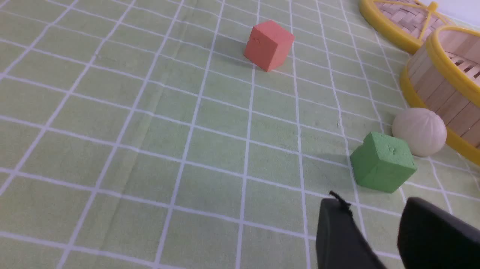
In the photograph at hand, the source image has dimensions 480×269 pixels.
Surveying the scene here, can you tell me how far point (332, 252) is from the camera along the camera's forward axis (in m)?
0.084

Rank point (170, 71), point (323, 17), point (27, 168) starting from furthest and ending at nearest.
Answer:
point (323, 17)
point (170, 71)
point (27, 168)

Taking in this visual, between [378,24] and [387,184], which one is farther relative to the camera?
[378,24]

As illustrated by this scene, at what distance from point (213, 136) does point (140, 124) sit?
5.8cm

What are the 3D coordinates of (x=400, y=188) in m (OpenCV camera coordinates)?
(0.142, 0.044, 0.303)

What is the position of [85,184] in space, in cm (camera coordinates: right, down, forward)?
(-9.9, 2.9, 21.5)

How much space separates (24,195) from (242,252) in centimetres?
13.5

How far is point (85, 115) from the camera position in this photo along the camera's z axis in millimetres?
251

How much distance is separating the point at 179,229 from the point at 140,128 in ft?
0.287

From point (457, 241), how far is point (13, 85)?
0.284 metres

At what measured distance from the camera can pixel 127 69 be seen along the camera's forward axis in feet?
0.976

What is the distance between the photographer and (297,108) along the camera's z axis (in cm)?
33.7

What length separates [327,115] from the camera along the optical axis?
343mm

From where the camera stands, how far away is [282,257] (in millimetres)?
223

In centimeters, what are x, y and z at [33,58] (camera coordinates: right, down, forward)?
(-16.7, -6.5, 27.2)

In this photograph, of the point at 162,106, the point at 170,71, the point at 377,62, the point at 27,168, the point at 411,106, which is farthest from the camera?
the point at 377,62

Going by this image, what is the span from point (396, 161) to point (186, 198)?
16.7cm

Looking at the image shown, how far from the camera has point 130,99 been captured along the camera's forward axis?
0.902 ft

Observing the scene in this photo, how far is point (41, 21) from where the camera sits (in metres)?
0.305

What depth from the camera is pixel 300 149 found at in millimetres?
297

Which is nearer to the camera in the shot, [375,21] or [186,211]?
[186,211]

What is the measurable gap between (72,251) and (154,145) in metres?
0.091
